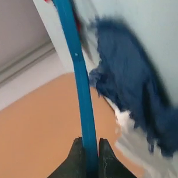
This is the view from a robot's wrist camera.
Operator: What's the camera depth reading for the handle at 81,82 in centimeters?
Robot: About 13.9 centimetres
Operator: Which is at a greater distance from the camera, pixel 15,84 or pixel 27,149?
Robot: Pixel 15,84
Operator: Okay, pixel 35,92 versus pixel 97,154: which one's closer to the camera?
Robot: Pixel 97,154
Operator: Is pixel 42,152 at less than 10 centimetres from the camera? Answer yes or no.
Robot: No
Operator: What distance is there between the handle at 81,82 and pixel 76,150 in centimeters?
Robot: About 4.6 centimetres
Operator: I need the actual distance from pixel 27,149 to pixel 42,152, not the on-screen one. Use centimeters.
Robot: About 1.9 centimetres
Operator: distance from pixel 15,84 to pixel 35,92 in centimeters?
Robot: About 28.0 centimetres
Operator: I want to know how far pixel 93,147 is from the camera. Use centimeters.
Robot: About 11.2 centimetres
